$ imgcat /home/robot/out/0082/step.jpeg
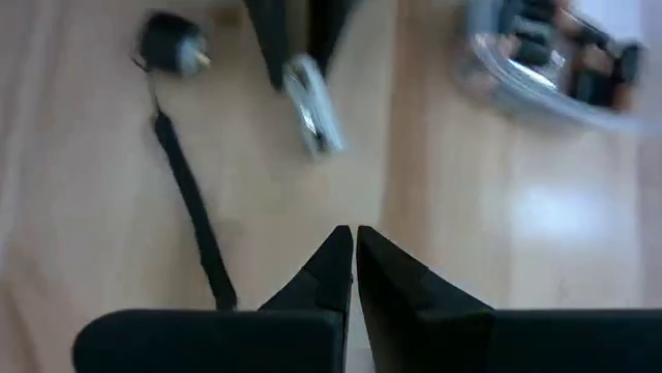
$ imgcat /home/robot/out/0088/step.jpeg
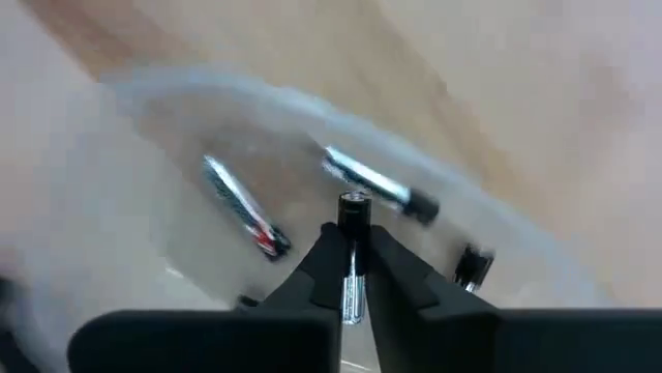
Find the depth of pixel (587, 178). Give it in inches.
approx. 4.7 inches
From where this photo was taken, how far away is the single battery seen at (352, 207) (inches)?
approx. 4.0 inches
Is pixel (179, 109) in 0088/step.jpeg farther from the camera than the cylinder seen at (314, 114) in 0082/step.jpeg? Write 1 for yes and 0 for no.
0
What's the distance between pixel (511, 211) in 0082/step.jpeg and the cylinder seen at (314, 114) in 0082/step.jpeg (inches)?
approx. 5.7 inches
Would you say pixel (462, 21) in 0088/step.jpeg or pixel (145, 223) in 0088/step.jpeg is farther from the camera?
pixel (145, 223) in 0088/step.jpeg
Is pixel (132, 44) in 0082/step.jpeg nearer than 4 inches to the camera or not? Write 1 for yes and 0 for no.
0
